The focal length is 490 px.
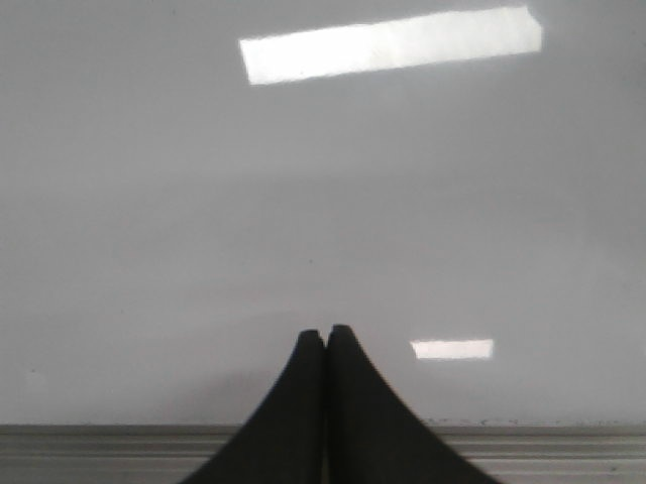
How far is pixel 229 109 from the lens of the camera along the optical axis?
0.544 ft

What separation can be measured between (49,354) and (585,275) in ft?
0.58

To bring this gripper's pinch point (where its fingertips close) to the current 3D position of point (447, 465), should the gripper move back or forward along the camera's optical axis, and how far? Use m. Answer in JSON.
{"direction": "back", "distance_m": 0.053}

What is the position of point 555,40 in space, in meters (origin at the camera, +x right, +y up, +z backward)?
(0.074, 0.061, -0.160)

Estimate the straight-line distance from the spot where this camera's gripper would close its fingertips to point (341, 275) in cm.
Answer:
4.7

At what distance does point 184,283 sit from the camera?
165mm

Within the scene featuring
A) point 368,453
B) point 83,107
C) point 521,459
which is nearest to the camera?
point 368,453

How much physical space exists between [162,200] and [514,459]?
138 millimetres

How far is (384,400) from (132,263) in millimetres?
114

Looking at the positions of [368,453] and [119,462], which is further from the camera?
[119,462]

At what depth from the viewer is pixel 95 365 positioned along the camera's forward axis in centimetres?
16.6

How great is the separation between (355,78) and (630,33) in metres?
0.09

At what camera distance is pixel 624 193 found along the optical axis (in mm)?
158

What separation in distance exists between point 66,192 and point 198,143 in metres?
0.05

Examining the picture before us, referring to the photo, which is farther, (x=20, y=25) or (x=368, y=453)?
(x=20, y=25)

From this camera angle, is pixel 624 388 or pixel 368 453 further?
pixel 624 388

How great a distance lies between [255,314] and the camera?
0.16 meters

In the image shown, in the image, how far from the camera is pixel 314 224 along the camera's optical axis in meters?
0.16

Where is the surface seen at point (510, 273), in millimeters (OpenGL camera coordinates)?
(58, -13, -158)

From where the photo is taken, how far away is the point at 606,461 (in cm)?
14.8

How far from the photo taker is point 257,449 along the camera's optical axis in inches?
2.70

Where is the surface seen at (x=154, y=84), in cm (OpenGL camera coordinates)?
(-5.8, 5.0, -16.8)

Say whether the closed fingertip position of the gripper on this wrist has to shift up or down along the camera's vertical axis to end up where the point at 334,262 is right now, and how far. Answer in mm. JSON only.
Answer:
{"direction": "up", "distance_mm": 22}

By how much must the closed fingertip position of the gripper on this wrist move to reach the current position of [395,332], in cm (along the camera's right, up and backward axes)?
(2.1, -0.1, -4.2)

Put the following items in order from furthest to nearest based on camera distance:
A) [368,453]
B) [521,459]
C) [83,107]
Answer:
[83,107], [521,459], [368,453]

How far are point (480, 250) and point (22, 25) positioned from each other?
173mm

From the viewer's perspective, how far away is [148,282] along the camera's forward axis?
0.17m
